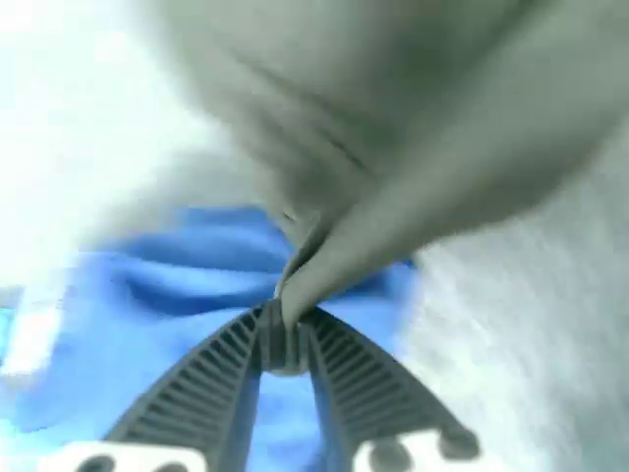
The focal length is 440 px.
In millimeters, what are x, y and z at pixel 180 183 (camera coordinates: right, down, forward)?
(-67, -27, 223)

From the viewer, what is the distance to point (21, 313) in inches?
10.28

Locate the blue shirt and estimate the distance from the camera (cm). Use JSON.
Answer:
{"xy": [148, 285], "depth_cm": 21.7}

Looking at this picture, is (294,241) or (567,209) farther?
(294,241)

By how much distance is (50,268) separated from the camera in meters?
0.259

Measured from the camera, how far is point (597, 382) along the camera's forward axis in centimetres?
17.9

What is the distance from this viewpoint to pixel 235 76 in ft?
0.672

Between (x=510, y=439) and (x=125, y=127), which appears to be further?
(x=125, y=127)

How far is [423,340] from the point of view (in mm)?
200

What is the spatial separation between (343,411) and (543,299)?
0.131m

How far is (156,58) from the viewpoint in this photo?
21.2 cm

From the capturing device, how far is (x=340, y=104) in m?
0.191

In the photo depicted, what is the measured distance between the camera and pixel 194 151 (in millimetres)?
217

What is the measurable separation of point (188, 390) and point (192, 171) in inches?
5.78

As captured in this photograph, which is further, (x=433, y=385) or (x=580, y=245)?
(x=433, y=385)

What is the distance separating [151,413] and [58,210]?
0.669 feet

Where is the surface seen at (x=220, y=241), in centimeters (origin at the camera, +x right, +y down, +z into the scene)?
(-4.5, 0.2, 21.6)

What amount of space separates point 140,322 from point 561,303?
19.0 cm
